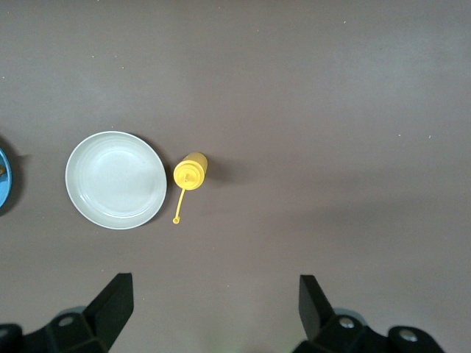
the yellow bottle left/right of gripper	left
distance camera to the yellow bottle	43 centimeters
